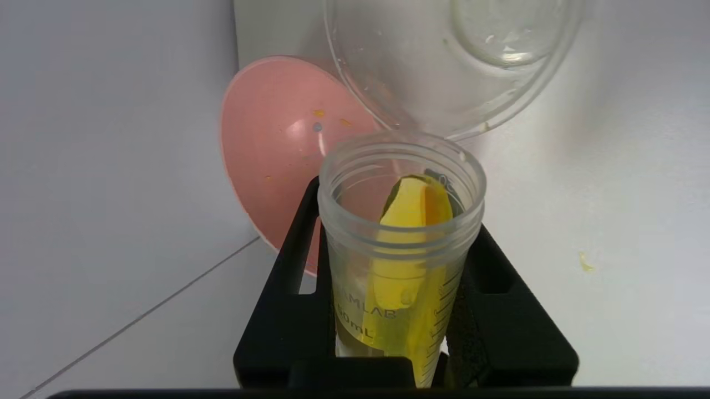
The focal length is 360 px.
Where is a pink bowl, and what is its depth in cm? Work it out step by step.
Location: (292, 112)
Edge pixels: (234, 190), (328, 73)
Apparent size = √((328 - 234)² + (190 - 73)²) = 150 px
True size ≈ 11.0 cm
Distance from the camera = focal length · true size / apparent size = 360 · 11.0 / 150 = 26.4 cm
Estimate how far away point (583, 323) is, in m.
0.242
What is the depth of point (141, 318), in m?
0.339
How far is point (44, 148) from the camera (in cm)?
22.3
